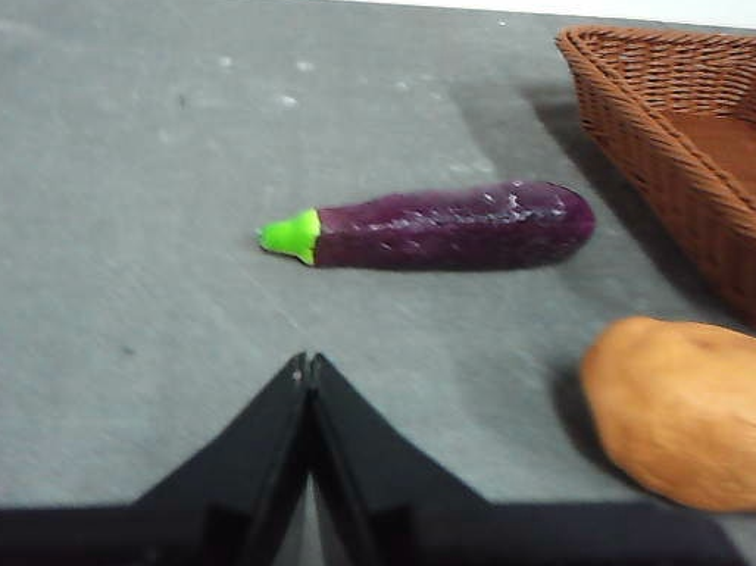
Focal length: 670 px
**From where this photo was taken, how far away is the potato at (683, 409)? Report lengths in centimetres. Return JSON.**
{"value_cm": 21.9}

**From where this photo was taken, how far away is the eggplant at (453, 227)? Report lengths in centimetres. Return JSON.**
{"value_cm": 32.3}

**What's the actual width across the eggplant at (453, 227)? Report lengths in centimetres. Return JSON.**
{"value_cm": 4.0}

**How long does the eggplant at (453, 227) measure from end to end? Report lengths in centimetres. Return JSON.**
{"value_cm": 17.2}

